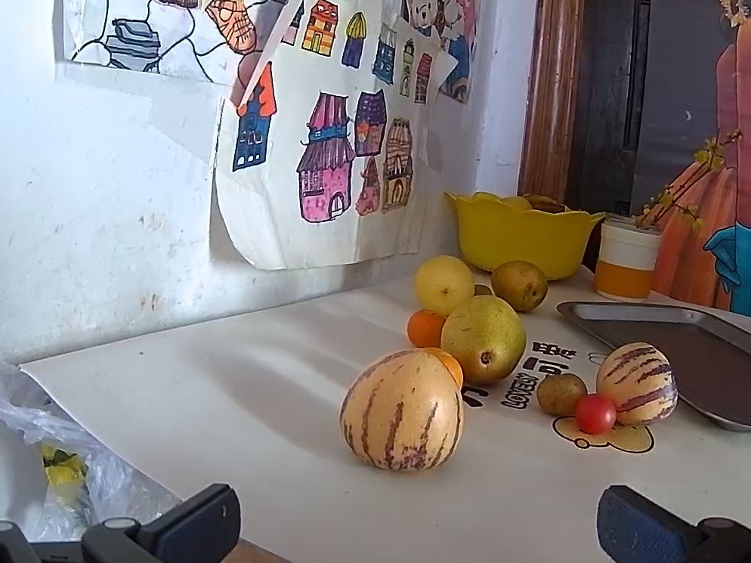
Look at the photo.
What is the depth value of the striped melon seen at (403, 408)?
About 21.9 centimeters.

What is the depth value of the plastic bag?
About 19.1 centimeters.

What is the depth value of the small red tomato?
About 29.0 centimeters.

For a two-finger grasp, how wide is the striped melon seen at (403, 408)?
About 5.0 centimeters.

